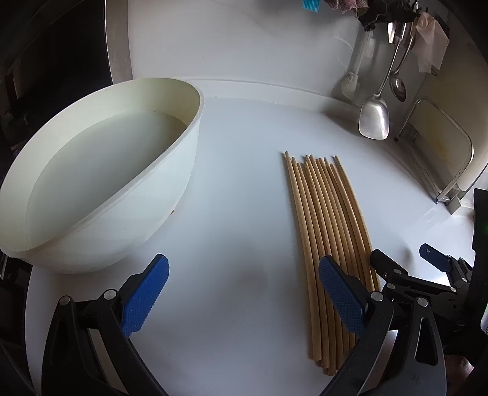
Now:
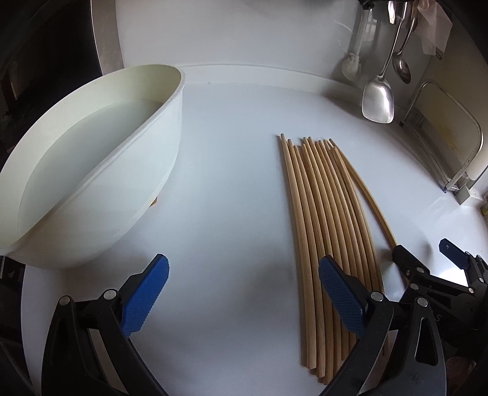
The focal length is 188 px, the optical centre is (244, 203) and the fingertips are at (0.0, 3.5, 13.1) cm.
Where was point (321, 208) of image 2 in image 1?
[322, 220]
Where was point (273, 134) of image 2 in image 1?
[278, 151]
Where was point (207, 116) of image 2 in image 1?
[216, 131]
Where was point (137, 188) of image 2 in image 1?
[163, 199]
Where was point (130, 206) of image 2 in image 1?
[155, 214]
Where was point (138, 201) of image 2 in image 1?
[162, 210]
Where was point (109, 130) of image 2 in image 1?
[122, 139]
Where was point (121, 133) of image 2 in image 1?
[135, 144]
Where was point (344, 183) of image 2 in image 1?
[341, 197]
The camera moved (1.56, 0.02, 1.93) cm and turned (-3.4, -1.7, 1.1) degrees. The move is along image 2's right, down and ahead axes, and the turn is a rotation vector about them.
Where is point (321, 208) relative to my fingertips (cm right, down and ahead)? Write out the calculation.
Match in image 1: (322, 220)
Lens distortion: small
Corrected for the turn = (322, 220) rotated by (3.4, 1.7, -1.1) degrees = (329, 207)
Parallax in x = 329 − 321 = 8 px, too small to triangulate
Depth ≈ 16.1 cm
Right of the camera ≈ 7.0 cm
Down from the camera ≈ 0.5 cm
Offset = (right, down, depth) − fingertips = (7.0, 0.5, 16.1) − (0.0, 3.5, 13.1) = (7.0, -3.0, 3.0) cm
Would closing now pinch that exact spot? no
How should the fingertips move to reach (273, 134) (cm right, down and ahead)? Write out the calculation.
Match in image 1: (278, 151)
Lens distortion: small
Corrected for the turn = (278, 151) rotated by (3.4, 1.7, -1.1) degrees = (283, 138)
Parallax in x = 283 − 273 = 10 px
Pixels from centre = 283 − 244 = 39 px
Depth = (focal length × move right − pixels from centre × move ahead) / parallax = (188 × 1.56 − 39 × 1.93) / 10 = (293.28 − 75.27) / 10 = 218.01 / 10 = 21.8 cm
Right of the camera ≈ 3.7 cm
Down from the camera ≈ -8.5 cm
Offset = (right, down, depth) − fingertips = (3.7, -8.5, 21.8) − (0.0, 3.5, 13.1) = (3.7, -12.0, 8.7) cm
Would closing now pinch that exact spot? no
